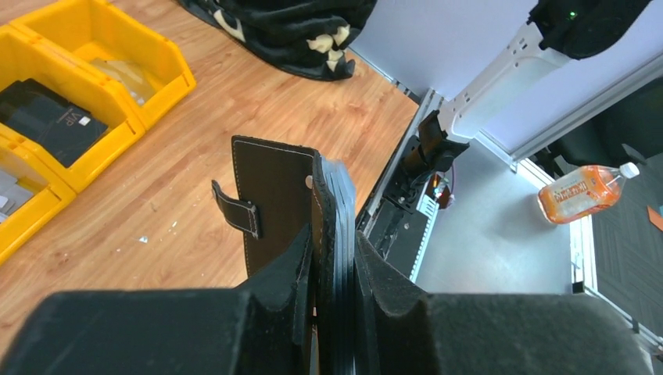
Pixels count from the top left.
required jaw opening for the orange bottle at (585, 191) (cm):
10.7
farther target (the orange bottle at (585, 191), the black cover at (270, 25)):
orange bottle
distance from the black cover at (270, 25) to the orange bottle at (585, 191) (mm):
760
